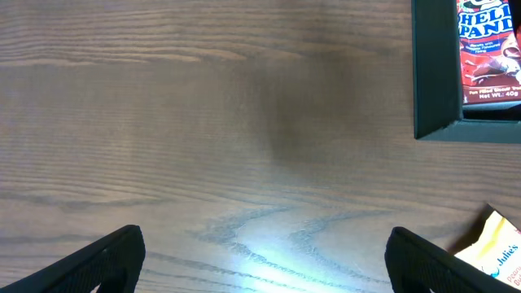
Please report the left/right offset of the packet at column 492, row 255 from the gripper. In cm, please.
right by 22 centimetres
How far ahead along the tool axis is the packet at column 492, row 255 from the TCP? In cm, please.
11 centimetres
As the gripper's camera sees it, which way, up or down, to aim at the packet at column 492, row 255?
down
